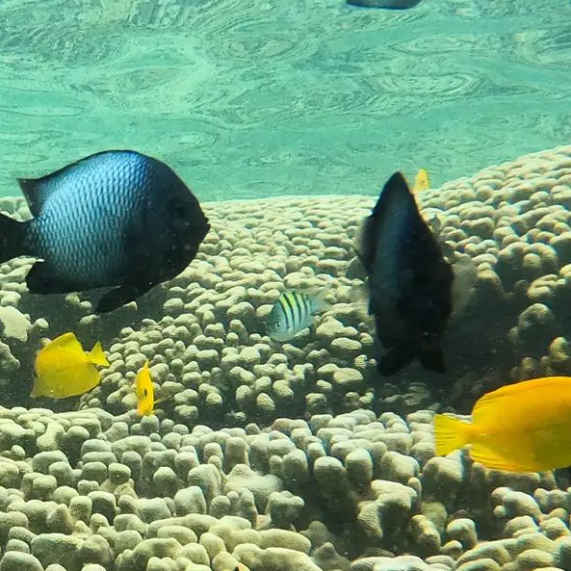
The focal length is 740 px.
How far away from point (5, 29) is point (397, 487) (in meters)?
23.9

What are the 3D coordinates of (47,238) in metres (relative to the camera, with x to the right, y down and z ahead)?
(-0.64, -0.12, 2.03)

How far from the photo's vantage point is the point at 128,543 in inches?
118

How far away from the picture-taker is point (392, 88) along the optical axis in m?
29.6

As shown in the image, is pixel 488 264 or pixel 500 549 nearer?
pixel 500 549

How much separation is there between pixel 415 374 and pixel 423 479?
4.59 ft

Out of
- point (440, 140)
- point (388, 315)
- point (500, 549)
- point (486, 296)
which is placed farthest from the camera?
point (440, 140)

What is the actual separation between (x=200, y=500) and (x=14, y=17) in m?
22.9

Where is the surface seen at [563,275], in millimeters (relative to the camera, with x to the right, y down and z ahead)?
(1753, -52, 4705)

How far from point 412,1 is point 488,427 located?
421cm

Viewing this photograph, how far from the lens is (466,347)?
4857 millimetres

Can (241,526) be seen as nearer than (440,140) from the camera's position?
Yes

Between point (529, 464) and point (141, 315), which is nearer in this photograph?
point (529, 464)

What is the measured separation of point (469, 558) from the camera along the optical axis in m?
2.72

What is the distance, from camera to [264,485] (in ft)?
11.9

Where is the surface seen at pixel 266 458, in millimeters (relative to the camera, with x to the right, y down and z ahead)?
(-102, 915, 3834)

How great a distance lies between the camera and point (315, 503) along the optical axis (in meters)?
3.57

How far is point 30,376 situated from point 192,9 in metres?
19.7

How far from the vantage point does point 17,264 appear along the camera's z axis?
6.23 m

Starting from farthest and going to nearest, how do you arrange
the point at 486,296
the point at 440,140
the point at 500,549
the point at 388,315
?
the point at 440,140 → the point at 486,296 → the point at 500,549 → the point at 388,315

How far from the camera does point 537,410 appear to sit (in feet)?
7.24

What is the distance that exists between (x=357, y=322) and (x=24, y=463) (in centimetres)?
251

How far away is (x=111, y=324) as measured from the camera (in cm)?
569
